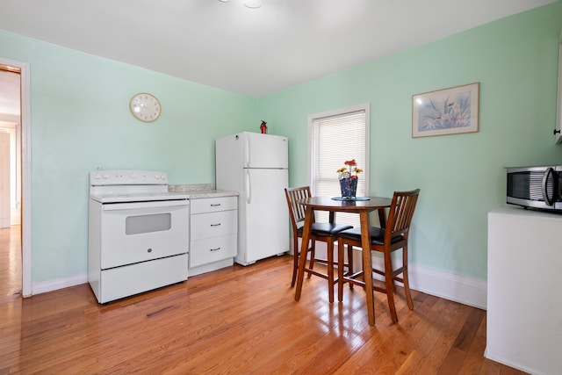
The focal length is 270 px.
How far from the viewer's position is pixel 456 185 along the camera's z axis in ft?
7.84

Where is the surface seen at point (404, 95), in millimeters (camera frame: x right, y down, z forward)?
(1239, -926, 2699)

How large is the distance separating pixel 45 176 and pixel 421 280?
3725 mm

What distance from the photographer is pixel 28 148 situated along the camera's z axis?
2447mm

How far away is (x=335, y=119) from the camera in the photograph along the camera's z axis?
10.9 feet

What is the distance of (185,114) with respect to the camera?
349 cm

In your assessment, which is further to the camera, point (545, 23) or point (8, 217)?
point (8, 217)

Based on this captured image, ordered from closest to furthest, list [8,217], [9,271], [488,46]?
[488,46] → [9,271] → [8,217]

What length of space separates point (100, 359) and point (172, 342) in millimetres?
402

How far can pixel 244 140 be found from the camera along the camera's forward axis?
323 centimetres

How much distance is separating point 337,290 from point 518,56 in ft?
8.02

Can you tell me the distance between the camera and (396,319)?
6.52 ft

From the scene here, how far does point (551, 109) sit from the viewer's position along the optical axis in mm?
1962

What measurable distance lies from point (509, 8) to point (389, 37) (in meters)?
0.84

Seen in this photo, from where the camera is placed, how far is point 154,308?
7.39 ft

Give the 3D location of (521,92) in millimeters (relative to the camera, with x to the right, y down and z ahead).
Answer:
(1863, -735, 2084)

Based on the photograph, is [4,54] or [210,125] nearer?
[4,54]

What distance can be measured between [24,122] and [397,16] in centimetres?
333

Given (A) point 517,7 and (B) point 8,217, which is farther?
(B) point 8,217

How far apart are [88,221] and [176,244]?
955 mm

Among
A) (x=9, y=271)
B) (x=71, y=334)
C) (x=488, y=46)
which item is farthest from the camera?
(x=9, y=271)

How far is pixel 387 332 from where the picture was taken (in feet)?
6.17

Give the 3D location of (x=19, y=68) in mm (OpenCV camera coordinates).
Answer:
(-2366, -1074, 2434)
